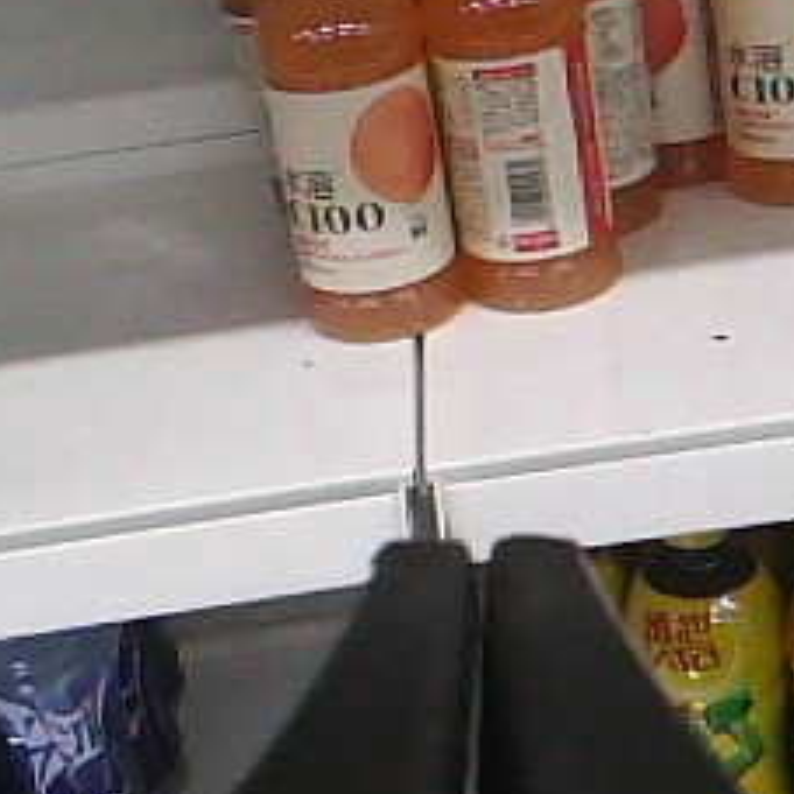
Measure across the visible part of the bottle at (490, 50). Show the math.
True size ≈ 5.7 cm
Endpoints: (431, 59), (584, 38)
Apparent size = sqrt((584 - 431)^2 + (59 - 38)^2) = 154 px
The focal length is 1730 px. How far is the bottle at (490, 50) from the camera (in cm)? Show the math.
Distance = focal length * true size / apparent size = 1730 * 5.7 / 154 = 64.0 cm
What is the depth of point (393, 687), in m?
0.094
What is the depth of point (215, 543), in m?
0.575
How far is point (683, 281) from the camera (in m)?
0.681
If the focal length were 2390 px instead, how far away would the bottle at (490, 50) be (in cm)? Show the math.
Distance = focal length * true size / apparent size = 2390 * 5.7 / 154 = 88.5 cm
